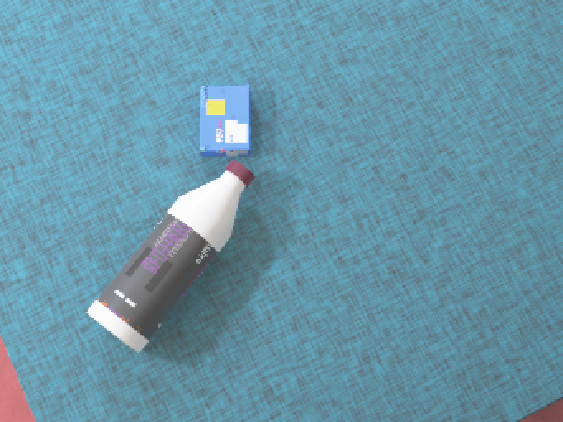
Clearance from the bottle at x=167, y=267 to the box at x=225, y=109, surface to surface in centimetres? 1.6 cm
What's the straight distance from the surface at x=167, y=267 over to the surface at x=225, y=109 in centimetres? 18.7 cm
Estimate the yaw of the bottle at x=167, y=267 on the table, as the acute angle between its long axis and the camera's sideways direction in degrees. 53 degrees
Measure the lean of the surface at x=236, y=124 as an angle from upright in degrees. 90 degrees
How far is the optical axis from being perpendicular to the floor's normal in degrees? 76 degrees
